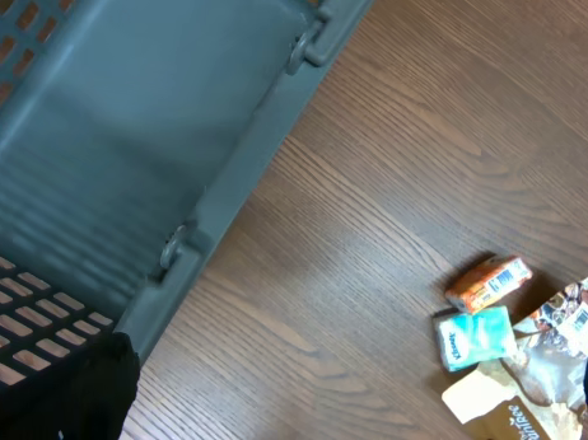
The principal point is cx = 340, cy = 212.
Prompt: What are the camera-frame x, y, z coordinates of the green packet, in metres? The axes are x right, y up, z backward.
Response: (0.139, -0.127, -0.425)

